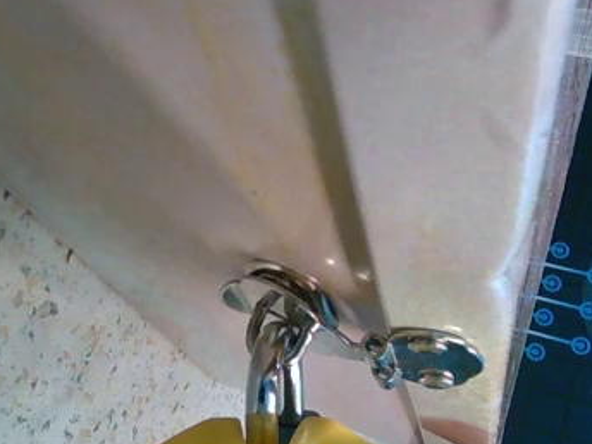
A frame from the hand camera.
Q1. Quick one: depth of the surface at (572, 331)? No need to be exact. Say it as you would aloud.
A1. Twenty-seven inches.

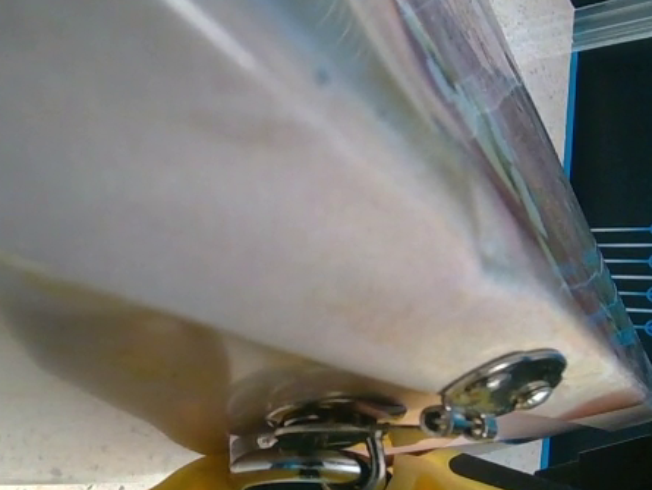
Q2. Quick one: depth of the surface at (620, 459)? No need to be exact. Say it as you would aloud.
A2. Six inches.

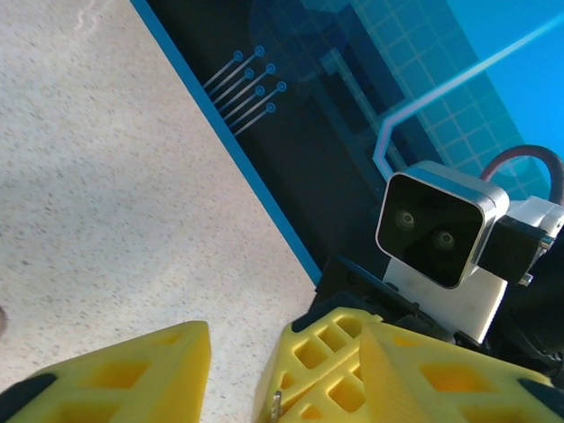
Q3. Quick one: depth of the surface at (486, 252)? No need to be exact. Say it as you would aloud.
A3. Six inches.

